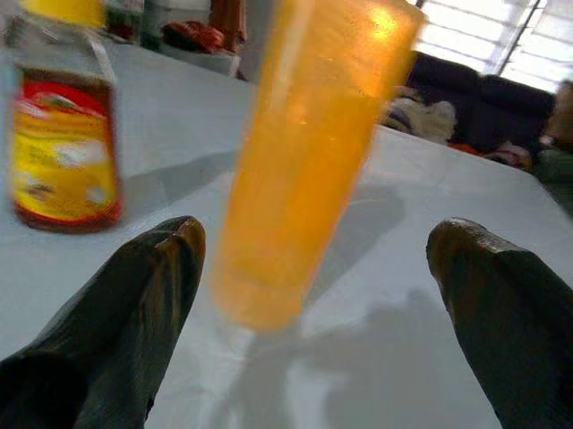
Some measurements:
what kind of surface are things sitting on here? A white tabletop
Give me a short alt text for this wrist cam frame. A blurry, translucent orange object between dark gripper fingers, with a yellow-capped bottle to the left.
Along the viewing direction, how far away is the point @ [304, 161], in meters? Reply in plain English. The camera is separated from the point @ [304, 161] by 0.148 m.
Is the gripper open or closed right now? The gripper is open, with a wide gap between its fingers.
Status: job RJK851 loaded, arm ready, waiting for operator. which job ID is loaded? RJK851
